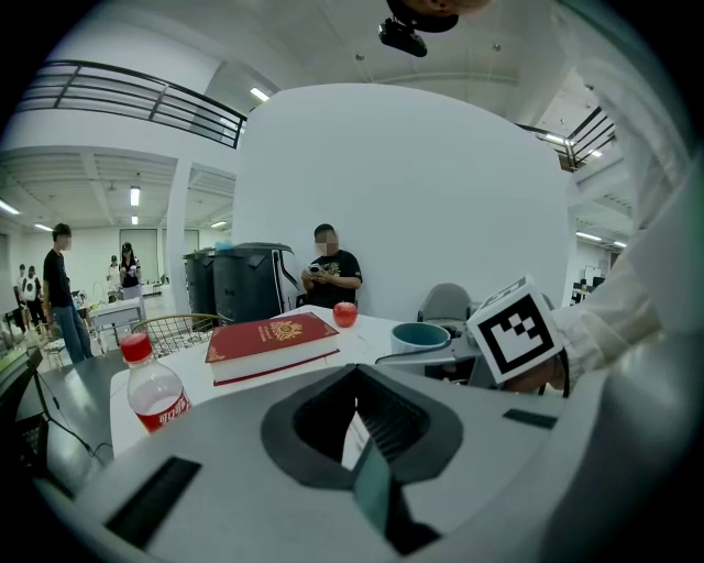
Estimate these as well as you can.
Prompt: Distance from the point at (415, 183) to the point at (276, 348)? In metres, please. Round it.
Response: Roughly 1.44 m.

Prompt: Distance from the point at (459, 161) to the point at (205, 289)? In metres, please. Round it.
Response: Roughly 2.68 m.

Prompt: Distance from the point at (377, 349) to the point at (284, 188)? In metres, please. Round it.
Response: Roughly 2.00 m.

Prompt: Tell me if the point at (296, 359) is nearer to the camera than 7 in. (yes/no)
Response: No

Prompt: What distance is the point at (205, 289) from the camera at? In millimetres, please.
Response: About 1435 mm.

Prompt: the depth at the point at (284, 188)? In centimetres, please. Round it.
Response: Close to 170 cm.

